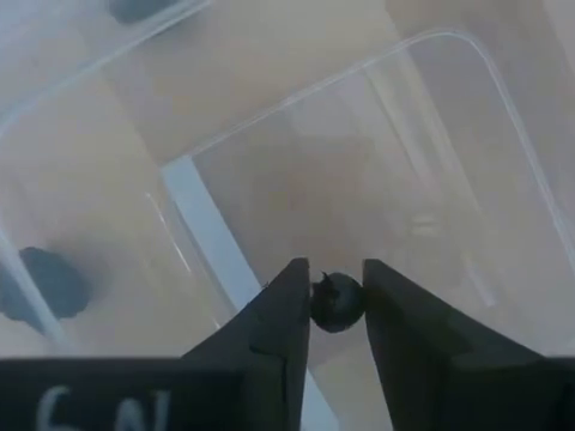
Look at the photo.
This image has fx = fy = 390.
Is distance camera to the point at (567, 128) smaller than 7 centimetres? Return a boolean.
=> false
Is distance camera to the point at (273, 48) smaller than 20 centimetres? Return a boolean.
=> true
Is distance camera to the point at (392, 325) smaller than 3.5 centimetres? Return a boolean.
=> false
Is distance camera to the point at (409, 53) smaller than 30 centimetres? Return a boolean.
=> true
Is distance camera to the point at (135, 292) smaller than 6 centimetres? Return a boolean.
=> false
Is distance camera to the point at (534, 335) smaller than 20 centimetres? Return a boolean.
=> true
